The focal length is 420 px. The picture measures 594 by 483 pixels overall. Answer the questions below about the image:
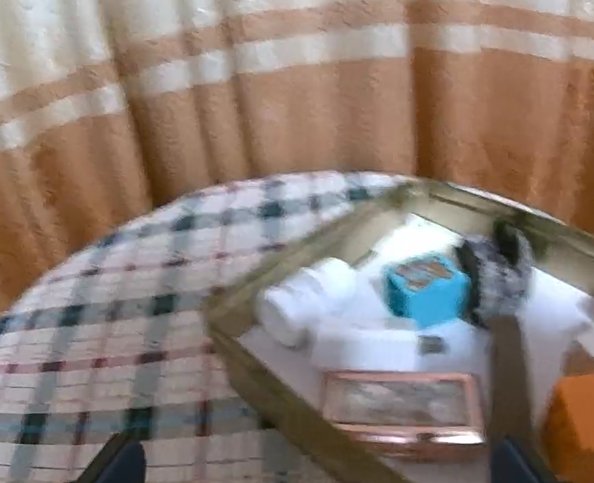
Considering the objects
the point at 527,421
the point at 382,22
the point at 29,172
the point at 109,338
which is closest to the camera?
the point at 527,421

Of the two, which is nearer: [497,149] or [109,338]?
[109,338]

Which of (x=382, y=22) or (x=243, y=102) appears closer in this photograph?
(x=382, y=22)

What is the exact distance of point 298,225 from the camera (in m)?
0.37

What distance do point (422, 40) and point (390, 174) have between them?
186 mm

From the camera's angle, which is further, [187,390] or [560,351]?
[187,390]

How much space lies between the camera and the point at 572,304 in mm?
228

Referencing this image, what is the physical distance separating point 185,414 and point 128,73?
15.63 inches

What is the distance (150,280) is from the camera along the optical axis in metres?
0.34

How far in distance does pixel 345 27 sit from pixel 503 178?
1.138 ft

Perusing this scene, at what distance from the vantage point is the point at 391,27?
1.244ft

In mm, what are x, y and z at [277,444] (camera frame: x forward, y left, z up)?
(196, 11, -103)

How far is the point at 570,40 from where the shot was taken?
1.531 ft

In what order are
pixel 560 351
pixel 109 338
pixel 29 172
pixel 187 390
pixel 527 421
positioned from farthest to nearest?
pixel 29 172 > pixel 109 338 > pixel 187 390 > pixel 560 351 > pixel 527 421

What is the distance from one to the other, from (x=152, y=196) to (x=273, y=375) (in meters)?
0.41

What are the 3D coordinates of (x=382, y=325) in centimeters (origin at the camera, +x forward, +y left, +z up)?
(20.5, -4.3, -4.2)

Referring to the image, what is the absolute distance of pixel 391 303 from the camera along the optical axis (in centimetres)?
24.7

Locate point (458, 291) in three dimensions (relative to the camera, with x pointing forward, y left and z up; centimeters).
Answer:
(23.1, -9.4, -2.7)

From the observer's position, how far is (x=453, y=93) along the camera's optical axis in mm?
456

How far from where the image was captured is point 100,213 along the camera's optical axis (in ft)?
1.90

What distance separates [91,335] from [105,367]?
0.127 ft

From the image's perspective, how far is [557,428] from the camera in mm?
138

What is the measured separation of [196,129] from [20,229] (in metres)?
0.37
